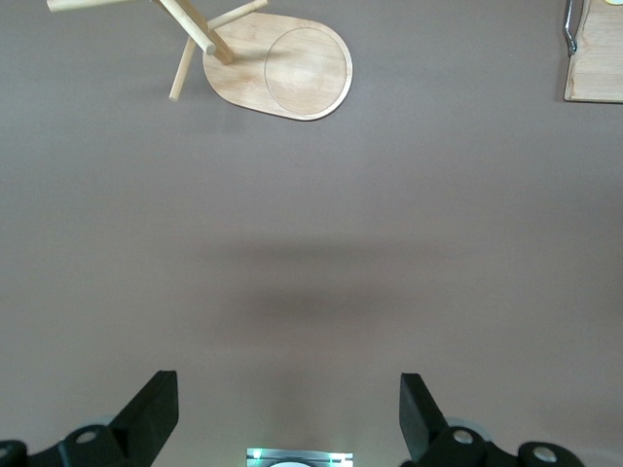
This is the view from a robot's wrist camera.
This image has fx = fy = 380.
How far is point (170, 252) from me, looking through this camera? -> 61.4 cm.
How far does point (261, 238) sit from point (568, 412)? -> 61.1 cm.
Q: distance between point (568, 121) and point (309, 260)? -> 44.3 cm.
